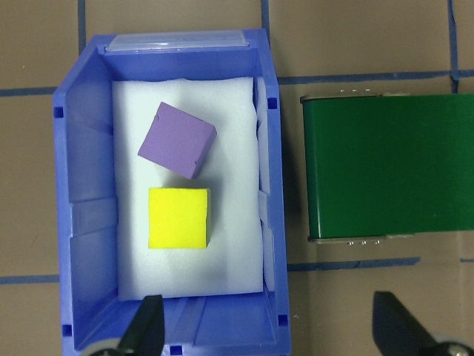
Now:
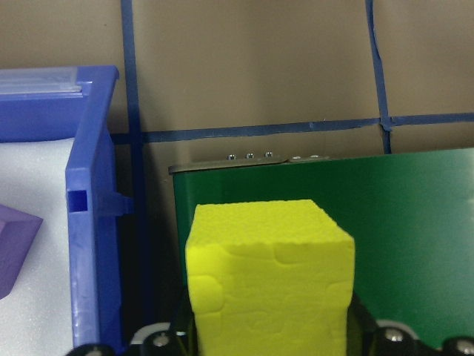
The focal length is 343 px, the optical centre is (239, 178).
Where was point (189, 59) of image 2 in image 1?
[307, 24]
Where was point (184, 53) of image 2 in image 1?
[304, 20]
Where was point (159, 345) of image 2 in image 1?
on the gripper
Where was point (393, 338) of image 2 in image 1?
on the gripper
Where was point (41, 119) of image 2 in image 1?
[219, 64]
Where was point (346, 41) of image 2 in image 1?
[428, 9]
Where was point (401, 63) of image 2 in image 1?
[472, 27]
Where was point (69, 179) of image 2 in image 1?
[269, 91]
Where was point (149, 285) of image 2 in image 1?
hidden
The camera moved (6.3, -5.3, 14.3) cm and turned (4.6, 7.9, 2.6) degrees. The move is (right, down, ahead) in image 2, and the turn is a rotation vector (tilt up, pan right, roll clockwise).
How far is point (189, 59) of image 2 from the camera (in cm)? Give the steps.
In image 1: (307, 24)
Lens distortion: small
Corrected for the turn = (307, 24) rotated by (-4.6, -7.9, -2.6) degrees = (251, 56)
Shift in x = 251 - 189 = 62 px
Pixels from centre = 251 - 239 = 12 px
Depth = (focal length × move right - pixels from centre × move ahead) / shift = (343 × 6.3 - 12 × 14.3) / 62 = (2160.9 - 171.6) / 62 = 1989.3 / 62 = 32.1 cm
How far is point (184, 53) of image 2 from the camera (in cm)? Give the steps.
In image 1: (304, 20)
Lens distortion: small
Corrected for the turn = (304, 20) rotated by (-4.6, -7.9, -2.6) degrees = (248, 53)
Shift in x = 248 - 184 = 64 px
Pixels from centre = 248 - 239 = 9 px
Depth = (focal length × move right - pixels from centre × move ahead) / shift = (343 × 6.3 - 9 × 14.3) / 64 = (2160.9 - 128.7) / 64 = 2032.2 / 64 = 31.8 cm
